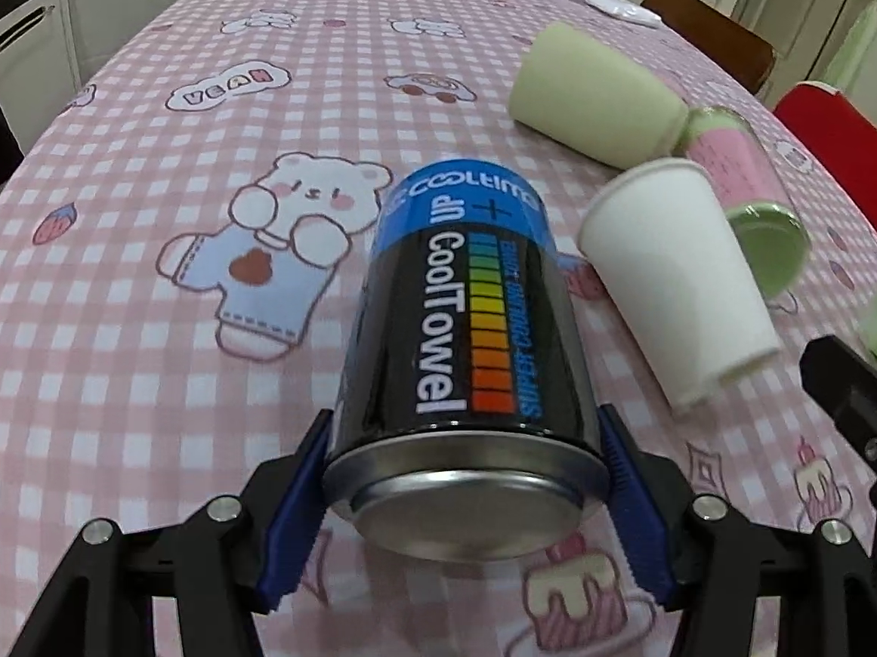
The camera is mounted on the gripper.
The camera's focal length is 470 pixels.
- Teleop here, how wide is the tin can at pixel (466, 451) so I can set the jaws?
- About 56 mm
